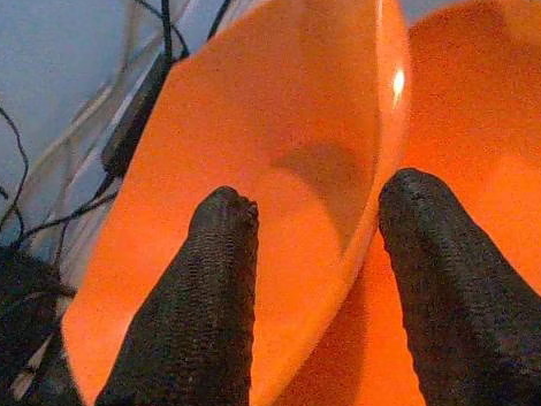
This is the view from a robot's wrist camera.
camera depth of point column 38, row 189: 50 centimeters
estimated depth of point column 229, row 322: 7 centimeters
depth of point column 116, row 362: 6 centimeters
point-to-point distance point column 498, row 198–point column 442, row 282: 9 centimeters
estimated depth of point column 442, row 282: 7 centimeters
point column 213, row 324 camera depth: 7 centimeters
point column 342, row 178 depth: 20 centimeters
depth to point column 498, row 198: 15 centimeters
